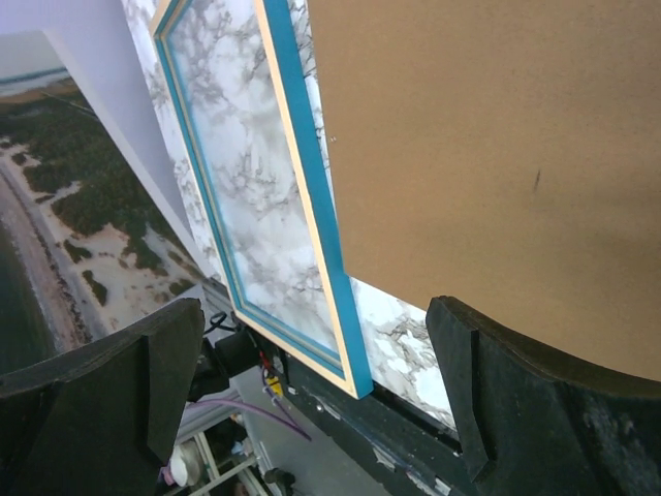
**Question:** Pick the farther one: the point at (250, 37) or the point at (450, 221).
**Answer:** the point at (250, 37)

**Question:** Can you see whether the point at (306, 348) or the point at (499, 411) is farther from the camera?
**Answer:** the point at (306, 348)

**Question:** Quick one: depth of the point at (391, 290)?
**Answer:** about 12.1 inches

**Question:** What's the depth of the point at (232, 189) in this frame?
**Answer:** about 21.0 inches

